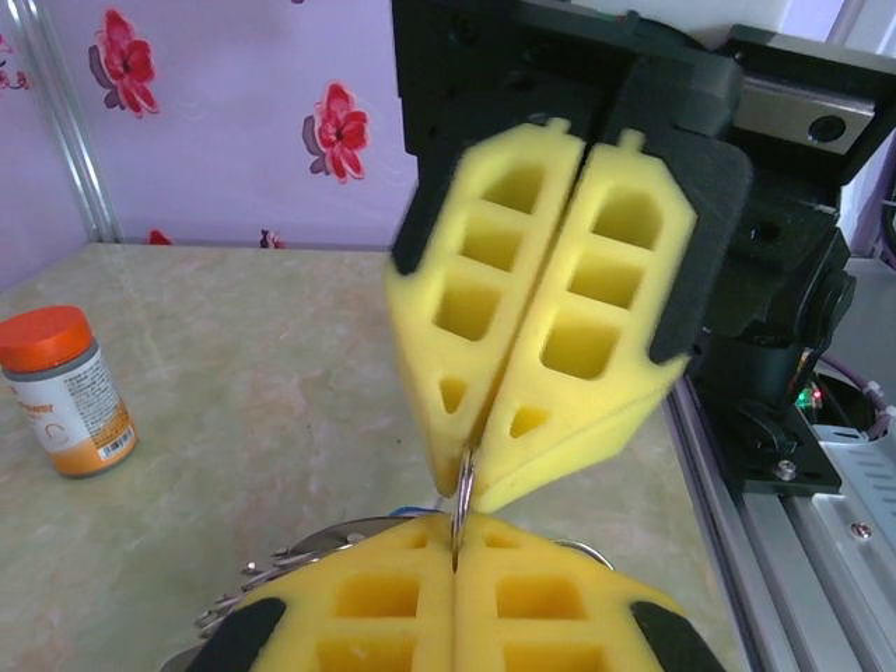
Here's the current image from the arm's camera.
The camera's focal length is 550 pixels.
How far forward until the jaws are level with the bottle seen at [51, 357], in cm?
Around 20.8 cm.
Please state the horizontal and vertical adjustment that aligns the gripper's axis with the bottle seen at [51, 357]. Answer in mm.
245 mm left and 100 mm down.
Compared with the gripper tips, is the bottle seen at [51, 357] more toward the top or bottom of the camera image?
Top.
